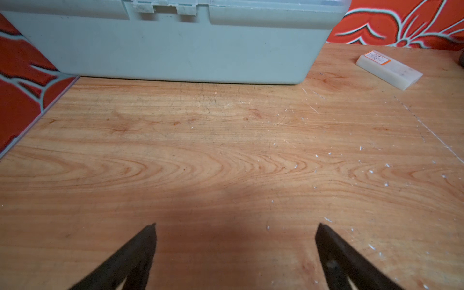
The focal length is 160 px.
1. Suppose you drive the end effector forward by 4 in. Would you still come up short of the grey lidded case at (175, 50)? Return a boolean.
True
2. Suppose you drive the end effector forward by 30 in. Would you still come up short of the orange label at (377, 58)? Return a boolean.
False
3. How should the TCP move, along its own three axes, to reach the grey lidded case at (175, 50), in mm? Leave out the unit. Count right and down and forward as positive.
-77, -90, 179
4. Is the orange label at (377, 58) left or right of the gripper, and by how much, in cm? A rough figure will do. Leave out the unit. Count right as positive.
28
